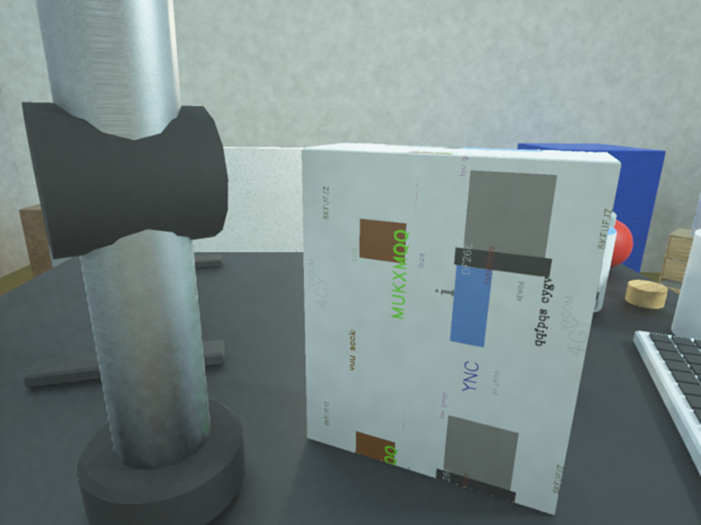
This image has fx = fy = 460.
- Would you say the cylinder at [646, 294] lies more than 0.4m from where the camera is? Write 1 for yes and 0 for no.
- 1
- Would you say the box at [452, 306] lies more than 0.2m from where the camera is? Write 1 for yes and 0 for no.
- 1
- Would you say the spot at [237, 316] lies more than 0.3m from where the camera is? Write 1 for yes and 0 for no.
- 1
- Would you say the spot at [339, 416] lies more than 0.7m from where the camera is? Write 1 for yes and 0 for no.
- 0
- Would you say the spot at [209, 359] lies more than 0.84m from where the camera is? Write 1 for yes and 0 for no.
- 0
